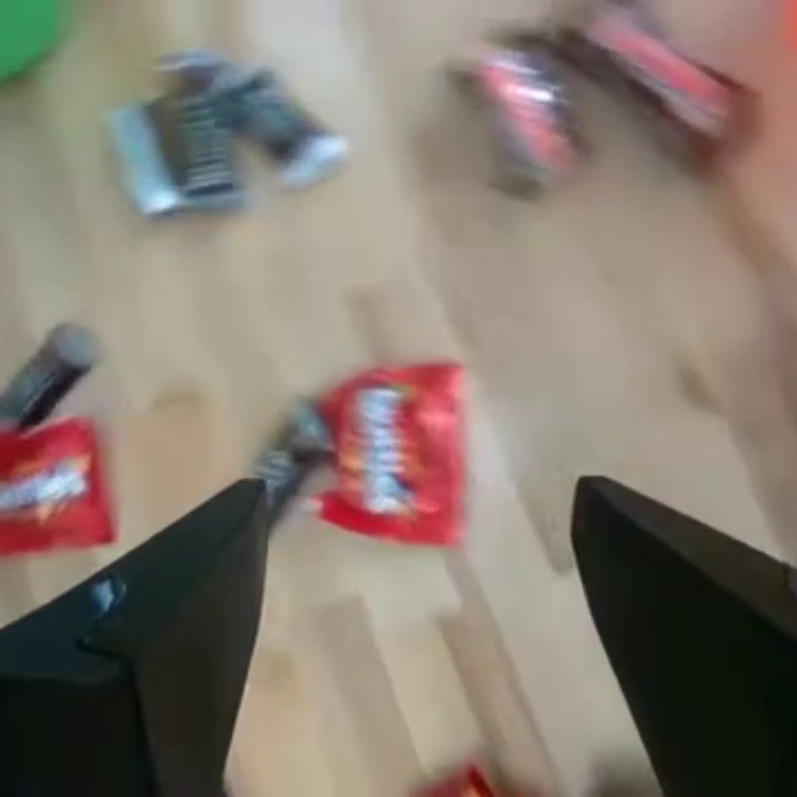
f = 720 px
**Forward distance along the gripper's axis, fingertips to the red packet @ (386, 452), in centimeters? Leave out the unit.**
19.8

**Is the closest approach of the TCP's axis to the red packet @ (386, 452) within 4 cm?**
no

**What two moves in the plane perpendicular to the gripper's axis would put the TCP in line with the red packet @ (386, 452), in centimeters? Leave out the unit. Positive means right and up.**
[-0.5, -8.1]

